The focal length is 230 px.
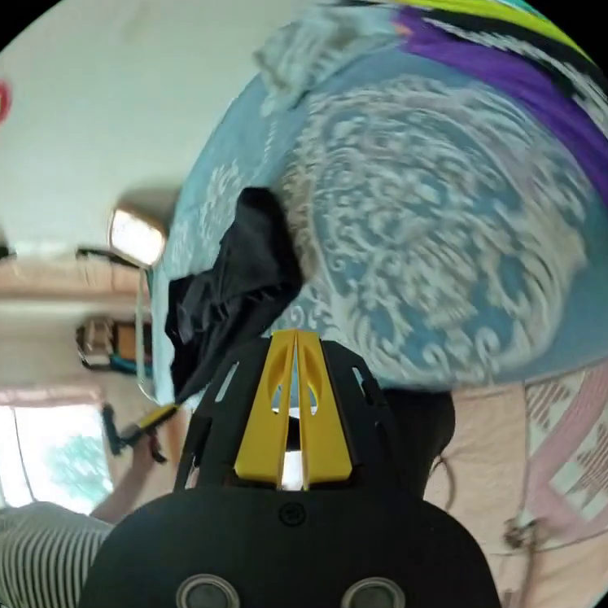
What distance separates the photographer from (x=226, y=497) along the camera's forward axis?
0.04 meters

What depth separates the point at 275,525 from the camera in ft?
0.11

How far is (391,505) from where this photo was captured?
0.04 m

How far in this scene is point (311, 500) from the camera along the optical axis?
41 mm

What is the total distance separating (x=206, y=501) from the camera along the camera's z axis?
3.8 centimetres

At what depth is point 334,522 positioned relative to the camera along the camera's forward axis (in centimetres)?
3.6
